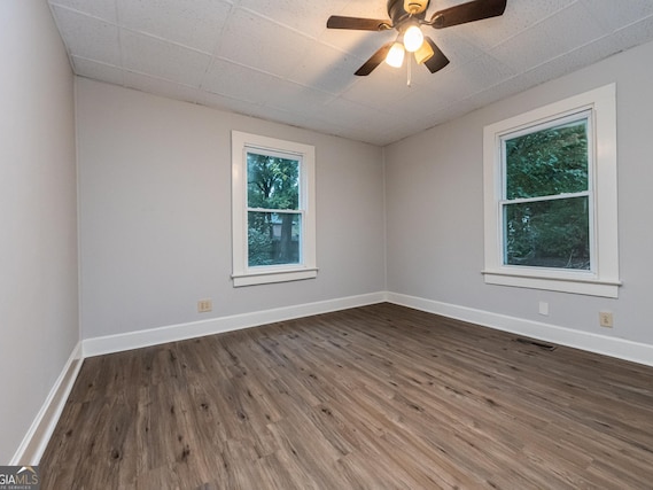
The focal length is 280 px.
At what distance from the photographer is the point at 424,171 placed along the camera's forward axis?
3.90 metres

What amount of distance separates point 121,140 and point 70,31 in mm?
860

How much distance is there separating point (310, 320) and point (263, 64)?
2.77 m

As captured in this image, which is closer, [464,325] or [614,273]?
[614,273]

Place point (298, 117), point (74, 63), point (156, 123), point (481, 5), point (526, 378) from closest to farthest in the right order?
point (481, 5)
point (526, 378)
point (74, 63)
point (156, 123)
point (298, 117)

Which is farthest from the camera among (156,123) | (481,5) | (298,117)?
(298,117)

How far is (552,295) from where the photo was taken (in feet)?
8.78

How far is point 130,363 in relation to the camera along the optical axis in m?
2.44

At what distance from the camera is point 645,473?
119cm

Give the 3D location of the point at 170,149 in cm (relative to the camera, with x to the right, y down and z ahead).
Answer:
(-159, -97, 296)

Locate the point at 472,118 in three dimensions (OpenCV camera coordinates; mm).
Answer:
(1727, -1489, 3312)

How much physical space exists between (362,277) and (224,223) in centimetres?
216

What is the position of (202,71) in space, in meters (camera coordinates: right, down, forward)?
(-1.08, -1.52, 2.53)

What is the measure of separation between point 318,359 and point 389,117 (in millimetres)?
2867

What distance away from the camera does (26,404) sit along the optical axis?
1.36 meters

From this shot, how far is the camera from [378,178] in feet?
14.8

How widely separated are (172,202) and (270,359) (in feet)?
6.13

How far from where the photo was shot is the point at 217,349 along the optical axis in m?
2.71

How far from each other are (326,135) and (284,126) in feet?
2.17

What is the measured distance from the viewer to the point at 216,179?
3.19 metres

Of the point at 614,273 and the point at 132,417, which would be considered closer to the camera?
the point at 132,417

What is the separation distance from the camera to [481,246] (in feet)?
10.7
